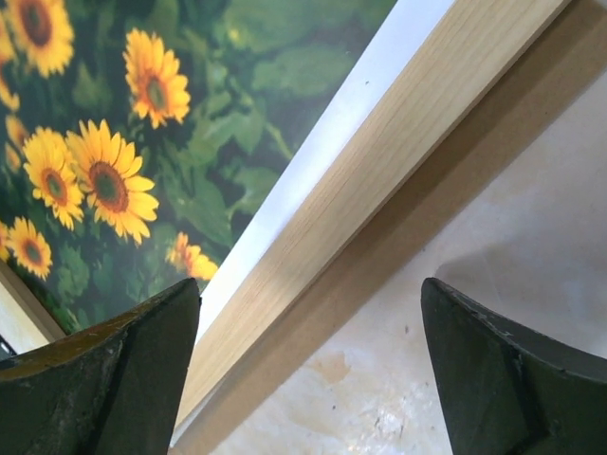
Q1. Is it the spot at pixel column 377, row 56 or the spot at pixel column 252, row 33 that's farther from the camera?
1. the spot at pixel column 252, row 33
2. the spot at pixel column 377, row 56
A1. 1

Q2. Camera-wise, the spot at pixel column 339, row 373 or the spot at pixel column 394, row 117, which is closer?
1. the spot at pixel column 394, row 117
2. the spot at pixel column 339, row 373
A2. 1

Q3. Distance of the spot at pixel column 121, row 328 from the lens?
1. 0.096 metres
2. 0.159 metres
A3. 1

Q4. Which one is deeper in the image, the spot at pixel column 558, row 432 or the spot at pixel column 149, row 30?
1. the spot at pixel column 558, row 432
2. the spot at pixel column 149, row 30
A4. 2

